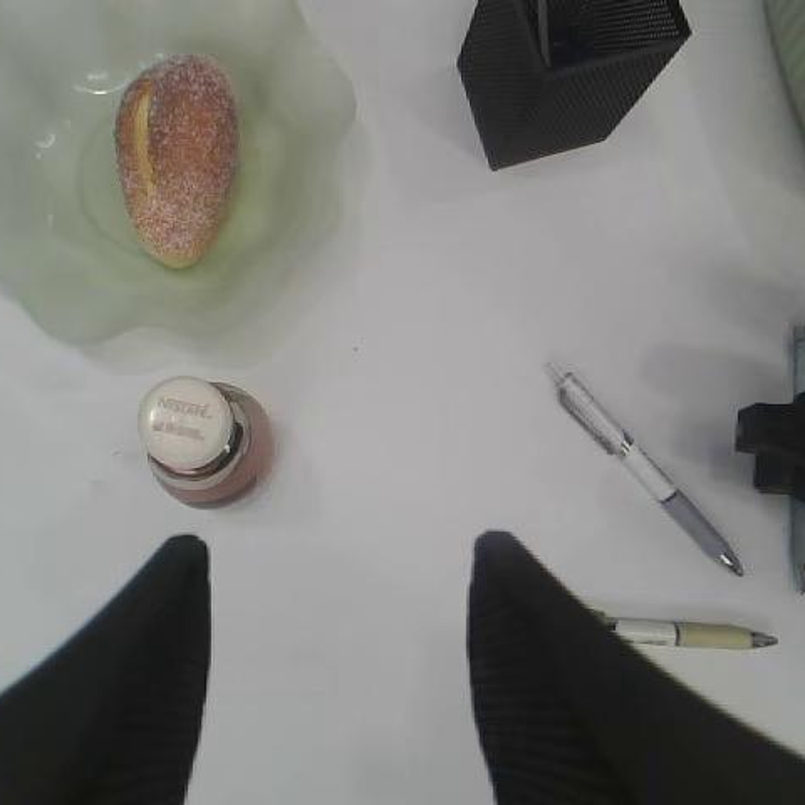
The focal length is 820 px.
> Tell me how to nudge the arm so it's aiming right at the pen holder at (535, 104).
Shift it 3.9 inches right and 2.0 inches up.
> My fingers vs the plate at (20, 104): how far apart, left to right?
Should be 6.8 inches left.
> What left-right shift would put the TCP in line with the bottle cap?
Just about 2.1 inches left.
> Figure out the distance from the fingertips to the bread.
Distance is 13.2 inches.
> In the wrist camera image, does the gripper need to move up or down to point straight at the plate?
Shift up, then it points at the plate.
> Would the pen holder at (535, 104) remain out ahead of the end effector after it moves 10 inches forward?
Yep.
